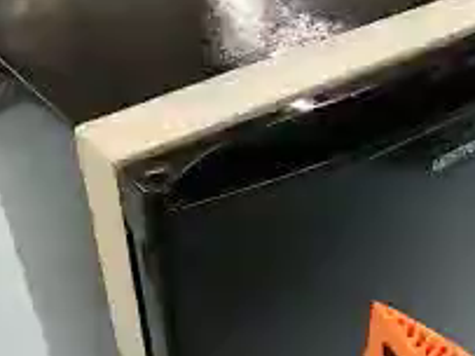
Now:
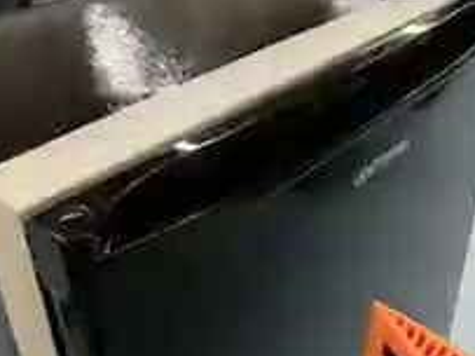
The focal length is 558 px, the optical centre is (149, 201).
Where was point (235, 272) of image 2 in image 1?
[296, 236]
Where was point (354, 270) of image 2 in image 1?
[423, 249]
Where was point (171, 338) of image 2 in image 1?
[231, 284]
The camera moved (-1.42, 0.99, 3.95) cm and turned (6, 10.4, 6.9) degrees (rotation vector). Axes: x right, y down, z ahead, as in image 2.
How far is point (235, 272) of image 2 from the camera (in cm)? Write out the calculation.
Match in image 1: (296, 236)
Lens distortion: small
With the camera's turn undone = (296, 236) rotated by (-6, -10.4, -6.9) degrees = (199, 282)
Parallax in x = 199 - 235 = -36 px
Pixels from centre = 199 - 149 = 50 px
Depth = (focal length * move right - pixels from centre * move ahead) / parallax = (558 * (-1.42) - 50 * 3.95) / (-36) = (-792.36 - 197.5) / (-36) = -989.86 / (-36) = 27.5 cm
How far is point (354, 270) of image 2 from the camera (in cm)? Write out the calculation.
Match in image 1: (423, 249)
Lens distortion: small
With the camera's turn undone = (423, 249) rotated by (-6, -10.4, -6.9) degrees = (316, 278)
Parallax in x = 316 - 354 = -38 px
Pixels from centre = 316 - 149 = 167 px
Depth = (focal length * move right - pixels from centre * move ahead) / parallax = (558 * (-1.42) - 167 * 3.95) / (-38) = (-792.36 - 659.65) / (-38) = -1452.01 / (-38) = 38.2 cm
